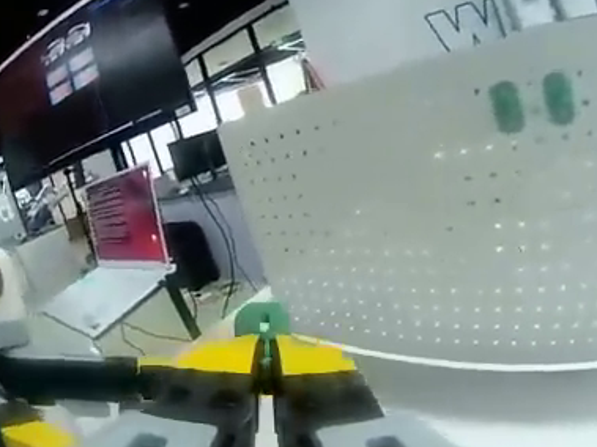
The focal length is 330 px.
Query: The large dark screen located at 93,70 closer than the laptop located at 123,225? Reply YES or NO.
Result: YES
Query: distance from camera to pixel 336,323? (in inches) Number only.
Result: 18.9
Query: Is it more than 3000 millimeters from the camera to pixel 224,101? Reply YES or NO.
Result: YES
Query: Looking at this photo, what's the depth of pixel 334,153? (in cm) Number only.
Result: 36.0
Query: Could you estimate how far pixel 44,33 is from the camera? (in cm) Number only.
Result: 51.0
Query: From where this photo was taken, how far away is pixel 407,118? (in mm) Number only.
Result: 296
